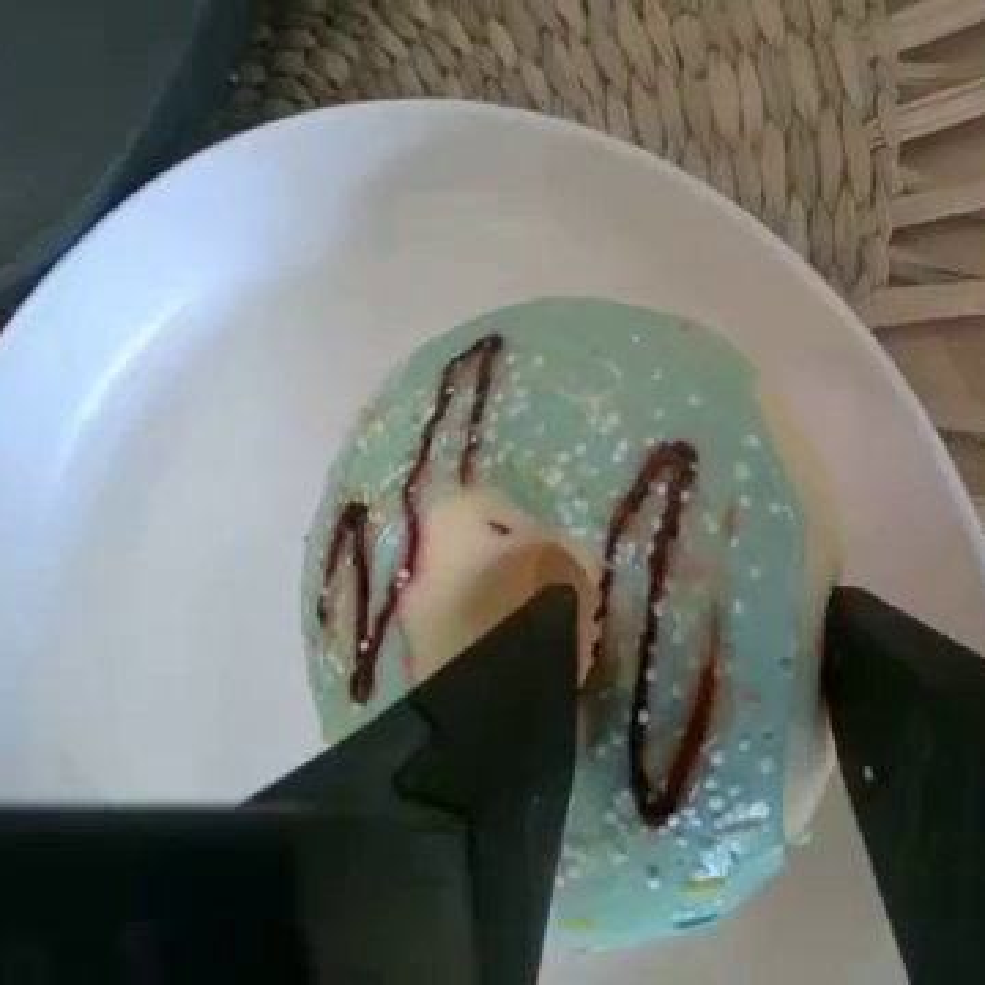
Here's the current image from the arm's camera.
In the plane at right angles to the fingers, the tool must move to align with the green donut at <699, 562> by 0.3 centimetres left and 1.3 centimetres up.
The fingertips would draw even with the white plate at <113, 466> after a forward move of 6.7 centimetres.
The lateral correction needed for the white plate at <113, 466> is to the left.
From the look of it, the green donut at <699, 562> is 9.9 centimetres from the camera.
